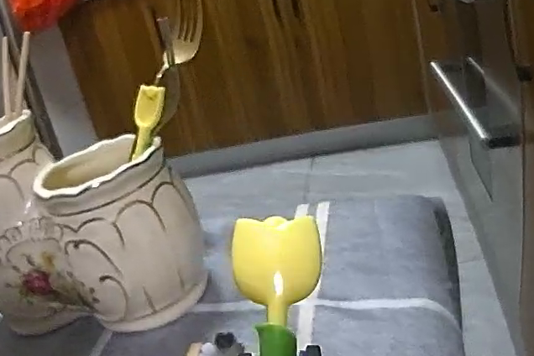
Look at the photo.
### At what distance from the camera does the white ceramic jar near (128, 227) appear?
~26.1 centimeters

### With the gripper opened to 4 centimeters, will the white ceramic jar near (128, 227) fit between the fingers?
no

